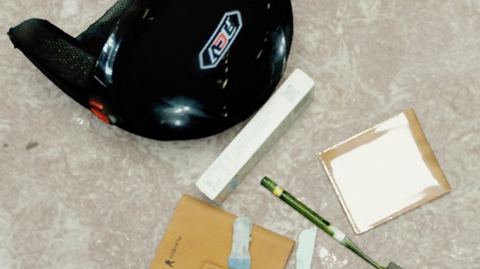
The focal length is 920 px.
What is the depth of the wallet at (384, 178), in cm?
98.2
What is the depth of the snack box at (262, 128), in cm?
94.7
